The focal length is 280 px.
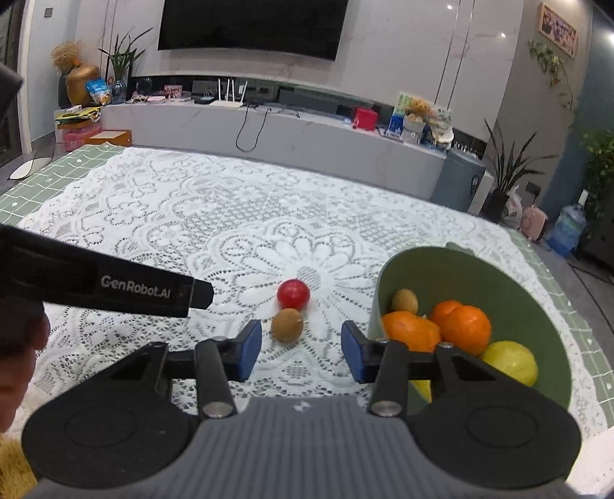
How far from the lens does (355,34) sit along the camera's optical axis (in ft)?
4.504

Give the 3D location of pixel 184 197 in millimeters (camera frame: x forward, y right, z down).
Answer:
(406, -179, -93)

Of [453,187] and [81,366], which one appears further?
[453,187]

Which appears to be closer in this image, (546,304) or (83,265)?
(83,265)

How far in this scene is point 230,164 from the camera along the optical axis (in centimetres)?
53.2

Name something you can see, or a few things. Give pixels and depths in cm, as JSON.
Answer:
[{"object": "bowl", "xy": [492, 294], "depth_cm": 25.0}, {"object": "red fruit", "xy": [294, 293], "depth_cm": 26.0}, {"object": "long white counter", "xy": [307, 134], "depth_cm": 158.8}, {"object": "kiwi", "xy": [286, 324], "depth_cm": 23.3}]

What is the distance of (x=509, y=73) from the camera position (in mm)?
1300

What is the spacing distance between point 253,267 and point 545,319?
0.313m

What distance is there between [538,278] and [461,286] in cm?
33.9

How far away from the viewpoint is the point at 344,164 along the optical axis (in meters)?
1.667

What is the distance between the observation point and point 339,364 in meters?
0.232

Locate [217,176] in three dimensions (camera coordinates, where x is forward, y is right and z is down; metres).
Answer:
(0.481, -0.150, -0.145)

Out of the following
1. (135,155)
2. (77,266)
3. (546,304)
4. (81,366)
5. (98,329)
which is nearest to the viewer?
(77,266)

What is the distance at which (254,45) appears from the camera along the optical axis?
1.418 meters

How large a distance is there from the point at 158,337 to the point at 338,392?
156 mm

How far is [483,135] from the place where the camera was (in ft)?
5.337

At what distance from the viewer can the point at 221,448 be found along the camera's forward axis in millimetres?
43

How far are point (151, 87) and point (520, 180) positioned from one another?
9.933ft
